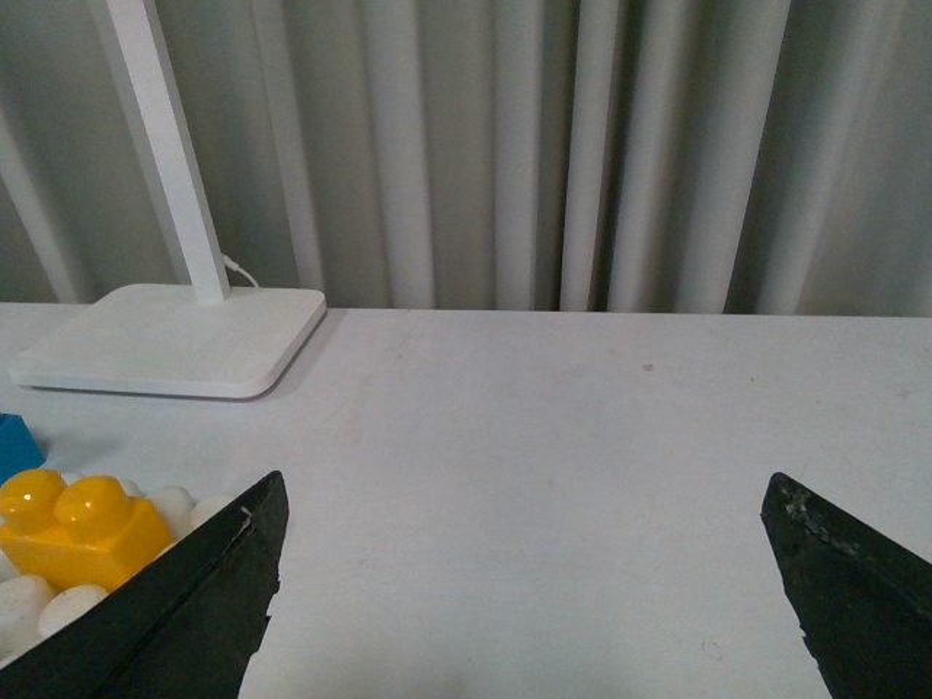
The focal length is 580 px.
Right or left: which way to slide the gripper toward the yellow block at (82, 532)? left
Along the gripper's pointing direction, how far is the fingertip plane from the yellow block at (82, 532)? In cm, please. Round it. about 9 centimeters
